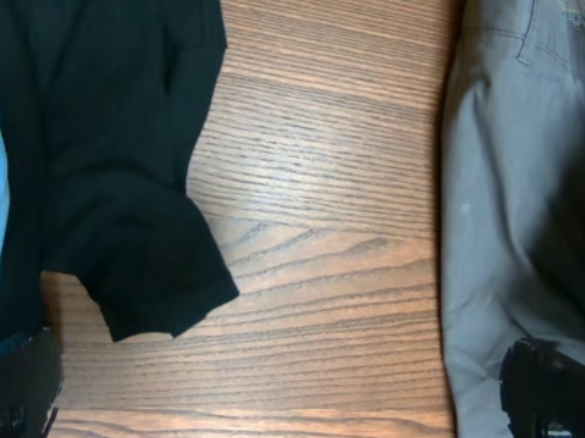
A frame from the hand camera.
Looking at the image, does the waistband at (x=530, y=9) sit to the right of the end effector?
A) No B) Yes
B) Yes
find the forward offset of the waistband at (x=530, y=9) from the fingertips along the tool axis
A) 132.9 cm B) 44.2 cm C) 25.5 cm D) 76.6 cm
C) 25.5 cm
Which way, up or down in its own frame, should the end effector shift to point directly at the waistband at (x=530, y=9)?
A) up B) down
A) up
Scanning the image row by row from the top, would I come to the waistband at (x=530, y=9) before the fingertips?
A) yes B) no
A) yes
